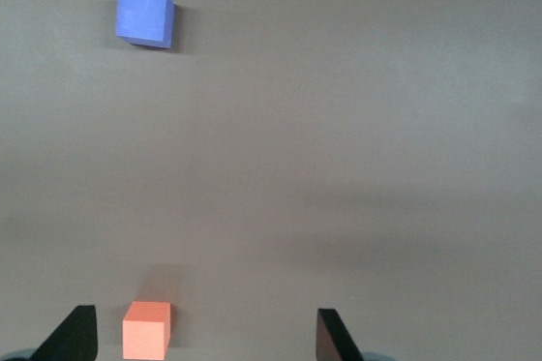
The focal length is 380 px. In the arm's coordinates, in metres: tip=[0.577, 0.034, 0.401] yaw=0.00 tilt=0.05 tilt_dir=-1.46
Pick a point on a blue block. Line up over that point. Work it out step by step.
Blue block: pixel (145, 10)
Going straight down, the gripper lands at: (223, 173)
Offset right in the image ≈ -0.092 m
Offset up in the image ≈ 0.215 m
Image right, in the arm's axes = (cos(yaw), sin(yaw)) = (cos(0.00), sin(0.00)) = (1.000, 0.000)
Image up, in the arm's axes = (-sin(yaw), cos(yaw)) = (0.000, 1.000)
Move = offset right × image right + offset up × image up = -0.092 × (1.000, 0.000) + 0.215 × (0.000, 1.000) = (-0.092, 0.215) m
Goal = tip + move = (0.577, 0.034) + (-0.092, 0.215) = (0.485, 0.249) m
Distance to move = √((-0.092)² + 0.215²) = 0.234 m
Lined up before the move (within 0.02 m)? 0.234 ≥ 0.02, so no
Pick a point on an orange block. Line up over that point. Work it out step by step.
Orange block: pixel (147, 317)
Going straight down, the gripper lands at: (223, 173)
Offset right in the image ≈ -0.116 m
Offset up in the image ≈ -0.211 m
Image right, in the arm's axes = (cos(yaw), sin(yaw)) = (cos(0.00), sin(0.00)) = (1.000, 0.000)
Image up, in the arm's axes = (-sin(yaw), cos(yaw)) = (0.000, 1.000)
Move = offset right × image right + offset up × image up = -0.116 × (1.000, 0.000) + (-0.211) × (0.000, 1.000) = (-0.116, -0.211) m
Goal = tip + move = (0.577, 0.034) + (-0.116, -0.211) = (0.461, -0.177) m
Distance to move = √((-0.116)² + (-0.211)²) = 0.241 m
Lined up before the move (within 0.02 m)? 0.241 ≥ 0.02, so no
